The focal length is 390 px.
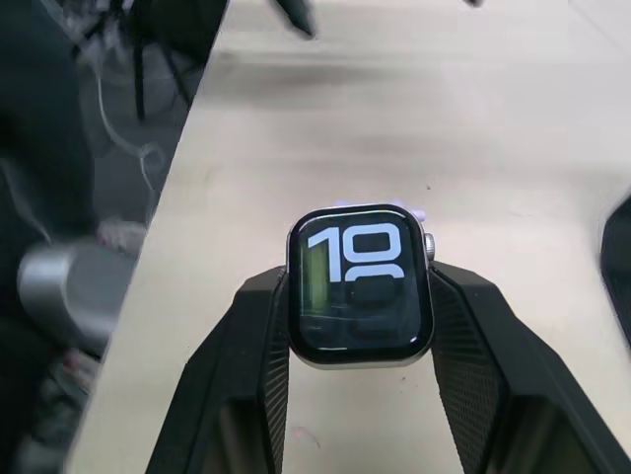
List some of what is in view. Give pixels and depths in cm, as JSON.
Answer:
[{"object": "watch", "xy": [360, 281], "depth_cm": 9.0}]

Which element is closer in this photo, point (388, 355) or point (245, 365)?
point (245, 365)

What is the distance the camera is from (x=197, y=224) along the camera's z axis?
7.99 inches

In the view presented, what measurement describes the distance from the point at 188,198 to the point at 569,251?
20.6 centimetres

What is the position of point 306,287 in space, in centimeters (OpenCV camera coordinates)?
(-0.2, 1.3, 9.2)

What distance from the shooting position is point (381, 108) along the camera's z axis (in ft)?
0.90

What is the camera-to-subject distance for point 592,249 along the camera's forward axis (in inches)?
8.04

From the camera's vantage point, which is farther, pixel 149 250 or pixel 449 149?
pixel 449 149

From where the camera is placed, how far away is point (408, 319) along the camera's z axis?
0.09 m

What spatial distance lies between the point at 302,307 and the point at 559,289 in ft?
0.51

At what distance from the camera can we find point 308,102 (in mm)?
275

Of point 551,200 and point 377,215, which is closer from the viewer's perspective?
point 377,215

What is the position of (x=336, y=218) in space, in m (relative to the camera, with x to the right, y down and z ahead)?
(0.006, -0.004, 0.100)

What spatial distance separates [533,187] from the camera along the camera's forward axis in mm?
230

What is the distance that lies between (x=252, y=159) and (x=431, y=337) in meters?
0.18

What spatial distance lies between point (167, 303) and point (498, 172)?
0.660 feet

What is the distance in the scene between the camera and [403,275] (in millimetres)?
90

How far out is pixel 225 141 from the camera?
0.807 feet
